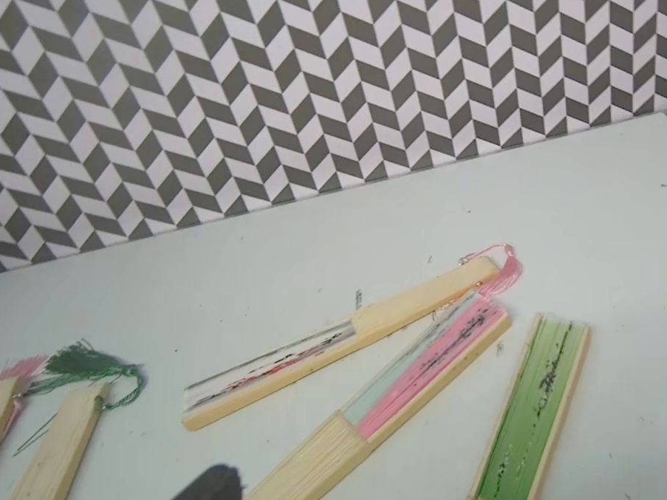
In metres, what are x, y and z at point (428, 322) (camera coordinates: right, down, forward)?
(0.064, 0.044, 0.324)

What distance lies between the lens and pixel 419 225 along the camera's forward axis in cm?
40.5

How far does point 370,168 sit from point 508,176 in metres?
0.142

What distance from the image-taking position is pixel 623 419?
0.763ft

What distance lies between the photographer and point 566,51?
1.396 ft

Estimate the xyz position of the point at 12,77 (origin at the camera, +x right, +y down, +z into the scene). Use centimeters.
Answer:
(-26.4, -13.9, 47.1)

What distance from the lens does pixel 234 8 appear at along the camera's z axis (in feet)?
1.397

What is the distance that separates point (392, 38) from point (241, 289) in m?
0.238

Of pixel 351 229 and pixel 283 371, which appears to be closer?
pixel 283 371

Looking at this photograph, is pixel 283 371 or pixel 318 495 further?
pixel 283 371

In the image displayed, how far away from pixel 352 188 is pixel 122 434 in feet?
0.812

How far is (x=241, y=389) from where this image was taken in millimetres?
320

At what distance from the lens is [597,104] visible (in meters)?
0.452

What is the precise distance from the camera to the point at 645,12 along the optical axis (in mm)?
400

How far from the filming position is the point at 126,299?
44.2 cm

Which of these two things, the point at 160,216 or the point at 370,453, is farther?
the point at 160,216

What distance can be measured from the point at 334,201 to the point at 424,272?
0.459 feet
